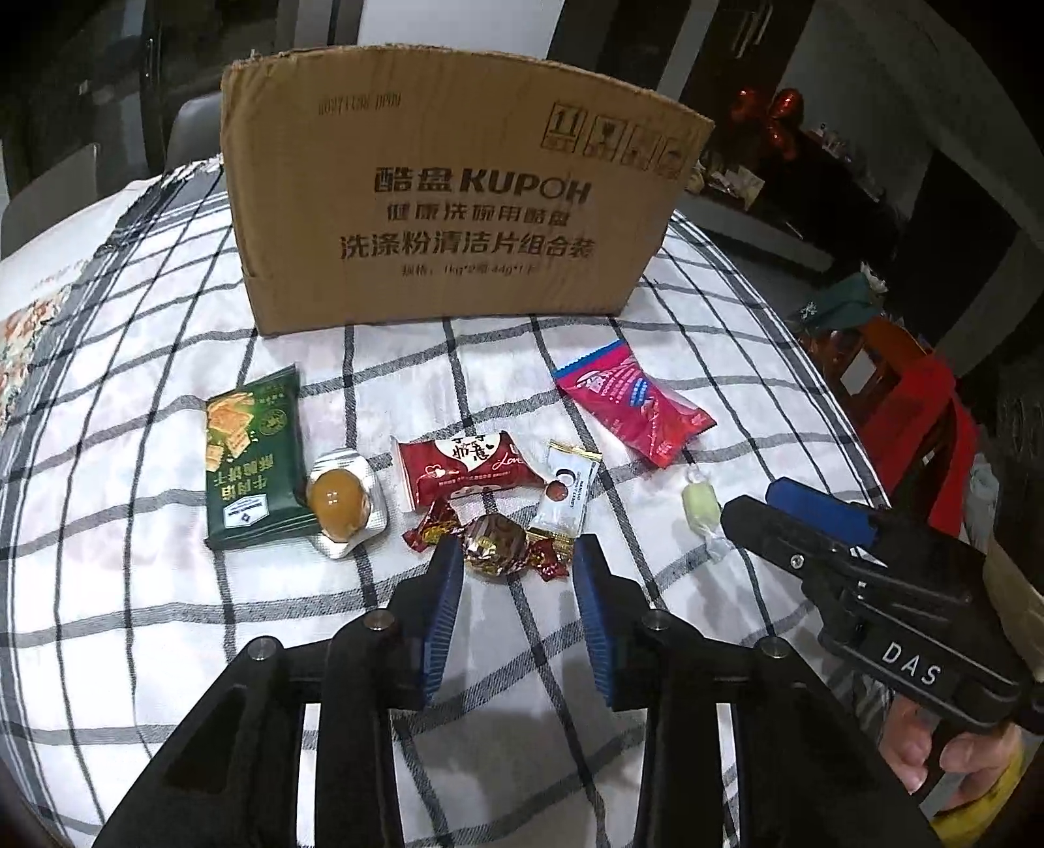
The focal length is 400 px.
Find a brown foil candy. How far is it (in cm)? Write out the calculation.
Position in the image: (494, 543)
Edge pixels: (491, 514), (499, 576)
Span in the image = √((499 - 491)² + (576 - 514)²) = 63 px
Physical span ≈ 2.4 cm
Distance = focal length × physical span / span in the image = 400 × 2.4 / 63 = 15.2 cm
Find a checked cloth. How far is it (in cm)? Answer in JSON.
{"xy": [513, 711], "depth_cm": 12.5}
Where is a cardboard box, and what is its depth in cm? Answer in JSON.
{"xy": [397, 184], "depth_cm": 14.1}
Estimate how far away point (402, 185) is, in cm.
14.3
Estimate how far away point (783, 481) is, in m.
0.161
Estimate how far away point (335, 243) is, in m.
0.156
